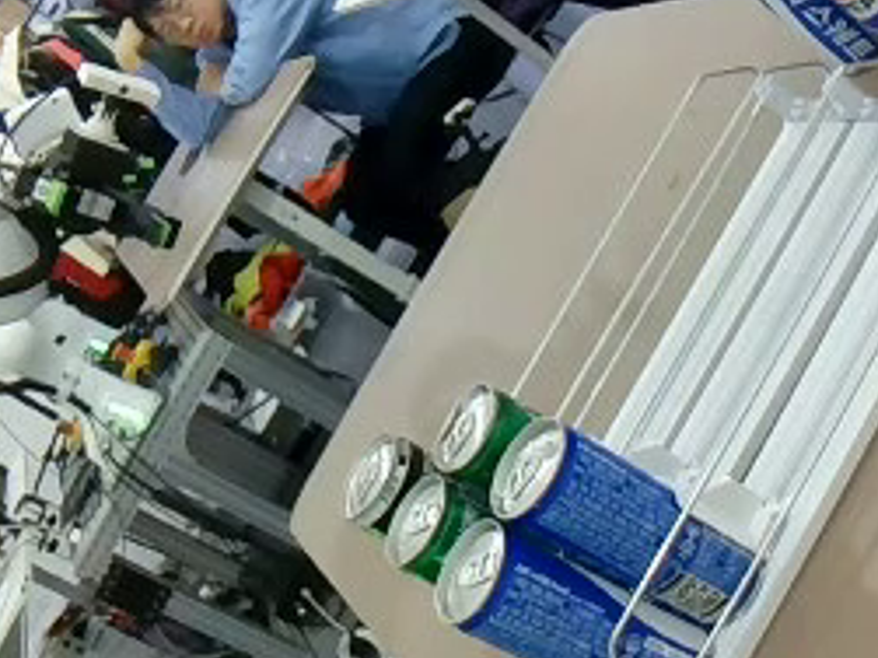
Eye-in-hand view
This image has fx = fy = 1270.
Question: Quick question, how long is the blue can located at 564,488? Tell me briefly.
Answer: Best guess, 5.2 inches.

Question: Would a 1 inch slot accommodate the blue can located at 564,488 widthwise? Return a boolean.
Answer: False

